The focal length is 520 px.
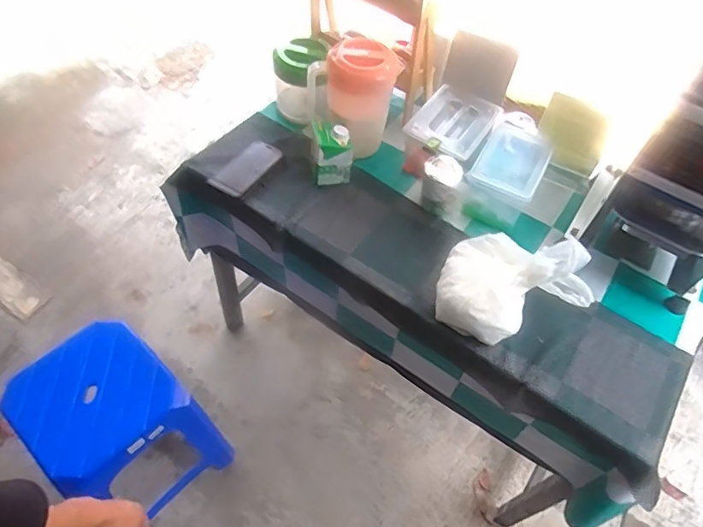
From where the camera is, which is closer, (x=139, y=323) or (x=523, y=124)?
(x=523, y=124)

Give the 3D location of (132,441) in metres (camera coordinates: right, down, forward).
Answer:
(-0.415, 0.338, 0.993)

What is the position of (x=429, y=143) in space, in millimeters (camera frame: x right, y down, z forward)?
(150, -230, 1004)

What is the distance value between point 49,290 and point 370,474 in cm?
111.6

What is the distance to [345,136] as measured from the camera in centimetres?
99.6

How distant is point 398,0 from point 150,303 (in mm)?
1117

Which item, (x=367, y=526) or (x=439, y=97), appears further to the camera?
(x=367, y=526)

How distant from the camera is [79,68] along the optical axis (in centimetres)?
202.5

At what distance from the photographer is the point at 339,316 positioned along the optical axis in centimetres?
114.6

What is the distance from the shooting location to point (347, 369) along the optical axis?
156.8cm

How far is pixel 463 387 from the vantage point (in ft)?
3.27

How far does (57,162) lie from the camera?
5.964 feet

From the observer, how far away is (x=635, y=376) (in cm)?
87.8

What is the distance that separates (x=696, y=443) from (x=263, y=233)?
1356mm

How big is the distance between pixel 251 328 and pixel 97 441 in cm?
65.2

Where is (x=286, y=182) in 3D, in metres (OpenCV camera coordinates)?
(-0.128, -0.160, 1.041)

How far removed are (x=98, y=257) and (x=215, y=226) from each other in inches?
29.38

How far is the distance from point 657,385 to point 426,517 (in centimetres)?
71.5

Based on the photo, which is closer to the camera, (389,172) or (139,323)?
(389,172)

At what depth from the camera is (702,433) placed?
59.25 inches

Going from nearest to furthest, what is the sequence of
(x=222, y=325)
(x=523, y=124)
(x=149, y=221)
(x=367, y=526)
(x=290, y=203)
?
(x=290, y=203)
(x=523, y=124)
(x=367, y=526)
(x=222, y=325)
(x=149, y=221)

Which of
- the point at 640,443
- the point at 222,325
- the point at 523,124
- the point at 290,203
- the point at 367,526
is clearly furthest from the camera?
the point at 222,325

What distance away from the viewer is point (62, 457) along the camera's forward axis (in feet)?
3.17
